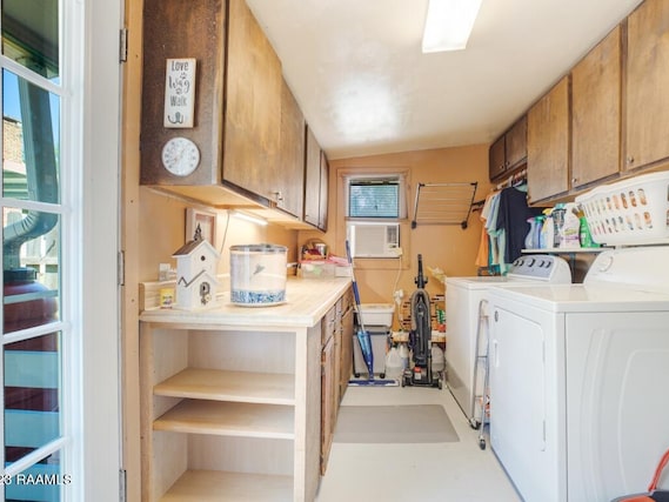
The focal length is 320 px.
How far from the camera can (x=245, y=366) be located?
58.8 inches

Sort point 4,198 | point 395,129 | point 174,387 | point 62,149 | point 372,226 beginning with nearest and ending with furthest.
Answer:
point 4,198 < point 62,149 < point 174,387 < point 395,129 < point 372,226

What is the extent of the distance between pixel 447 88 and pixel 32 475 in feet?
8.90

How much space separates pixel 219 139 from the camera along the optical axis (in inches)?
46.0

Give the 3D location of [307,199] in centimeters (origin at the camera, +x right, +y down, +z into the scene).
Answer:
(-22, -42, 261)

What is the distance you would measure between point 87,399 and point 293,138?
1713 millimetres

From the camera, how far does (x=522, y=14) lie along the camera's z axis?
1.51 metres

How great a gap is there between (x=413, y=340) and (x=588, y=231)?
1.65 metres

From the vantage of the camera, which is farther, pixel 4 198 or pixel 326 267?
pixel 326 267

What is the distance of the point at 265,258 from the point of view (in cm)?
140

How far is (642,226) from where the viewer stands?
4.65 feet

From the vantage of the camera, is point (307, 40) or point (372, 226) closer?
point (307, 40)

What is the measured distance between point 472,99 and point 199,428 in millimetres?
2633

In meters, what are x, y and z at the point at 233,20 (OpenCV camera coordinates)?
(-0.38, -0.86, 1.21)

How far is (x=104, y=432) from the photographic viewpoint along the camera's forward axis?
3.59 ft

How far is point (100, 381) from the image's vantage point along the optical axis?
108 centimetres

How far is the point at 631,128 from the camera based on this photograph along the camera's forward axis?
1471 mm

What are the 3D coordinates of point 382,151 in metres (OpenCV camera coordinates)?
(0.53, -1.09, 3.50)

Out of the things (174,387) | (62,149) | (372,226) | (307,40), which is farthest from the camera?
(372,226)

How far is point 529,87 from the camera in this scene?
221 centimetres

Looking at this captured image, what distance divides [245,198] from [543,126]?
2.17m

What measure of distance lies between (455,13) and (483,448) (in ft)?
7.77

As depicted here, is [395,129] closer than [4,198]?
No
